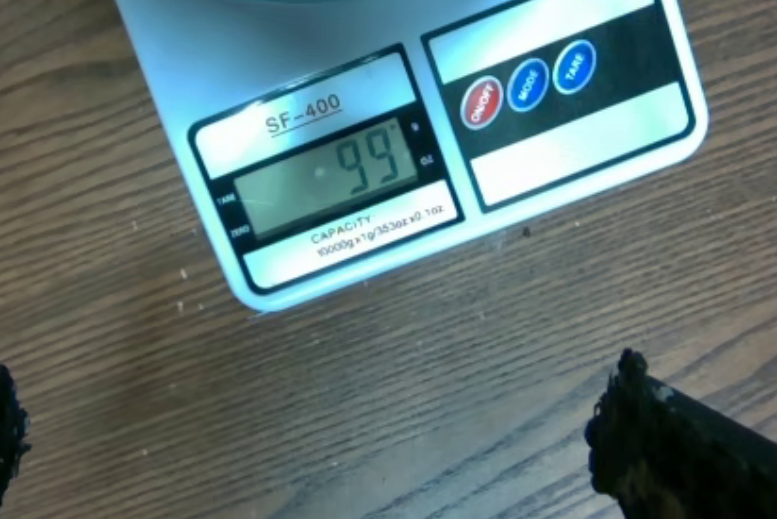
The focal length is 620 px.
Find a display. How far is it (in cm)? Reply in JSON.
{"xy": [312, 184], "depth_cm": 18.3}
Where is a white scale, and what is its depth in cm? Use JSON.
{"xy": [396, 117], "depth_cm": 18.0}
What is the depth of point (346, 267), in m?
0.186
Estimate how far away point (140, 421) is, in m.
0.204
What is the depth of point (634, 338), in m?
0.198
